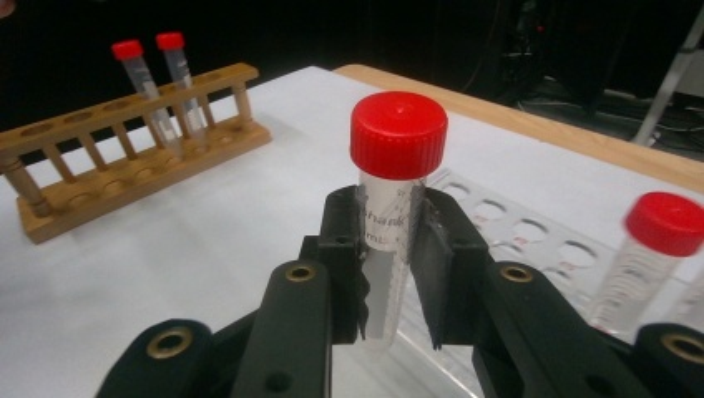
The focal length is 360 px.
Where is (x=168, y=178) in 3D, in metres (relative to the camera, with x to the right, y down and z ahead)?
(-0.184, -0.020, 0.362)

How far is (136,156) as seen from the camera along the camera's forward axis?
0.38 meters

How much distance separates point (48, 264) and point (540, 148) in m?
0.47

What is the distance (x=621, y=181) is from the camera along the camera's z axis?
329 mm

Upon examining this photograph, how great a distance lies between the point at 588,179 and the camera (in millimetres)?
333

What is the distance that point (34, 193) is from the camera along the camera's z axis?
12.01 inches

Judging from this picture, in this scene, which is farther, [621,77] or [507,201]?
[621,77]

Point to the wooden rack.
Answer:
(125, 150)

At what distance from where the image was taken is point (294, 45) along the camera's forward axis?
51.71 inches

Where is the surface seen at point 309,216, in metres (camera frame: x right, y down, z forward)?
(-0.037, 0.016, 0.316)

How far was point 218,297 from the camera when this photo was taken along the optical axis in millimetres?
255

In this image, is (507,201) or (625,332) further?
(507,201)

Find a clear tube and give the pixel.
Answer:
(391, 224)

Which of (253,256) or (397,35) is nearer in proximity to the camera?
(253,256)

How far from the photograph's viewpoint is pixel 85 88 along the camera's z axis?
34.11 inches

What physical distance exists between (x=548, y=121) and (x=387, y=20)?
4.216ft

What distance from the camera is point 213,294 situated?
0.842 feet

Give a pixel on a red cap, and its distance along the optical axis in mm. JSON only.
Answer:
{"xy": [399, 135], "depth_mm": 58}

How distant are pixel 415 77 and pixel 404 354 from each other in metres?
1.58

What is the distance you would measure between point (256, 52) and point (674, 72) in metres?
1.45
